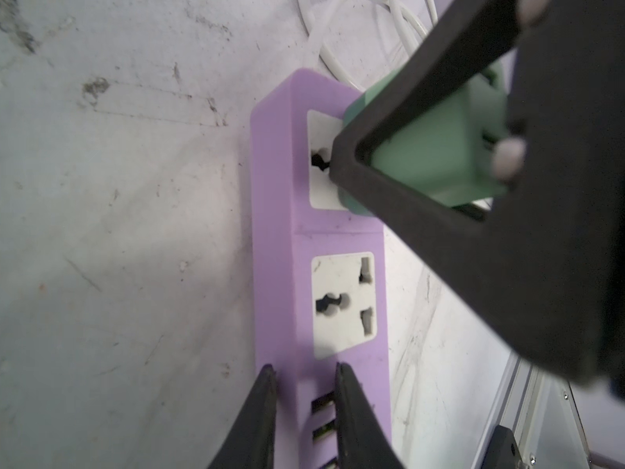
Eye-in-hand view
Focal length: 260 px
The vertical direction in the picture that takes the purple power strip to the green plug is up.
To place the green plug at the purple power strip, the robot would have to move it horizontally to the left in the image.
